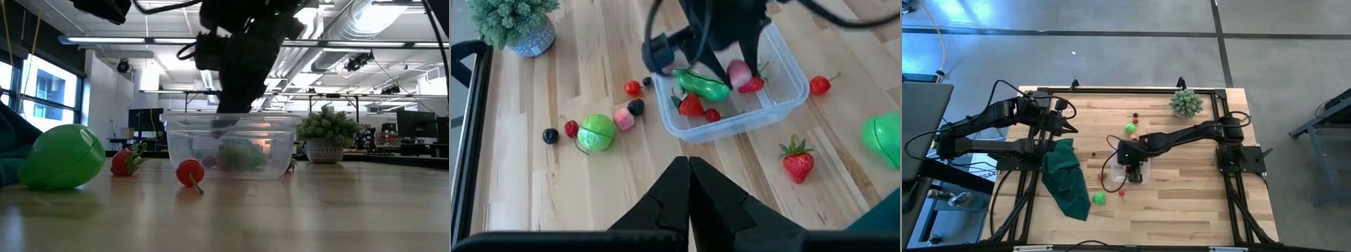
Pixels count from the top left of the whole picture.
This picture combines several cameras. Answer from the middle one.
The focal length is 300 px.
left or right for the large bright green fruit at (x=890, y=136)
right
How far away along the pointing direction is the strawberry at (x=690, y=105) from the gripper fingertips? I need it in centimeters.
30.1 centimeters
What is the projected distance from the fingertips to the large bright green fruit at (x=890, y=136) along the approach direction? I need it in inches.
7.2 inches
